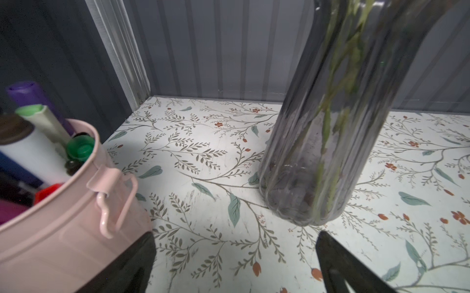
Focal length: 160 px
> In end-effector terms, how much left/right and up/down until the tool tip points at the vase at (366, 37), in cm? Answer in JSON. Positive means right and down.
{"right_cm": 6.7, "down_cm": -9.7}
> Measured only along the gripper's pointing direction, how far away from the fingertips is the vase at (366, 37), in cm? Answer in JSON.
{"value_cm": 3.6}
